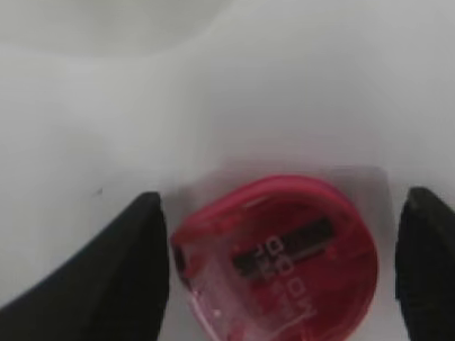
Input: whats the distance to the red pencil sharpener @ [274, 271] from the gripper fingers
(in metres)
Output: 0.014 metres.
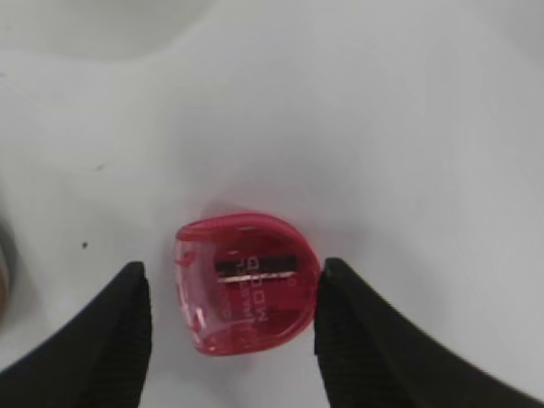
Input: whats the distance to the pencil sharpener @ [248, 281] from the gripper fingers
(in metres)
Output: 0.008 metres.
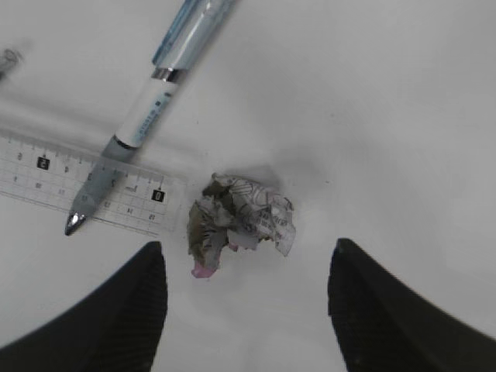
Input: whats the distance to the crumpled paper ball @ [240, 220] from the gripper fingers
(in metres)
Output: 0.050 metres.
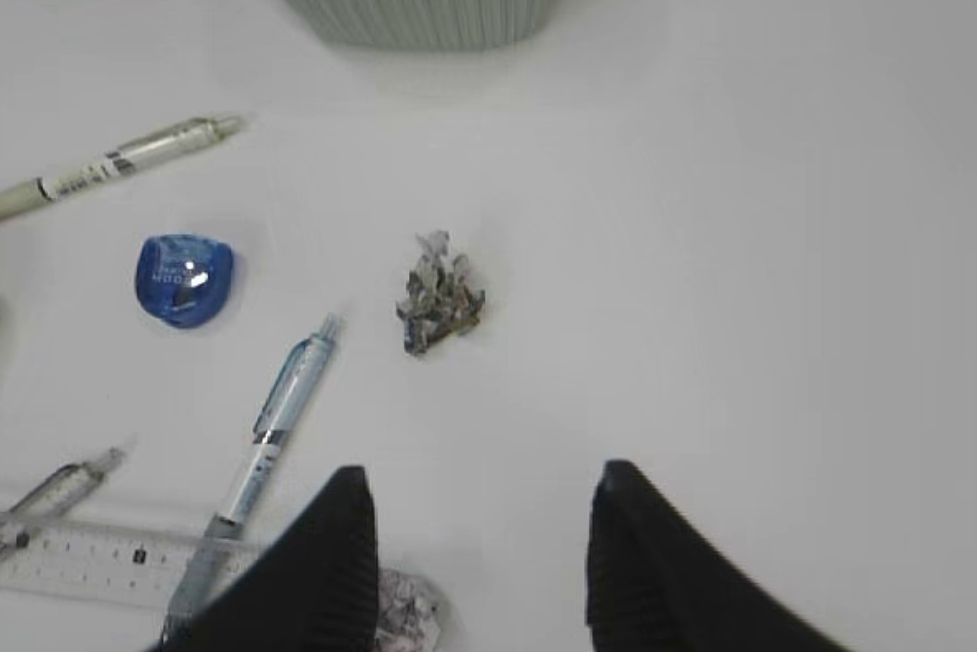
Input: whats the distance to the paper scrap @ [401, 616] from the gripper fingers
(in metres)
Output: 0.207 metres.
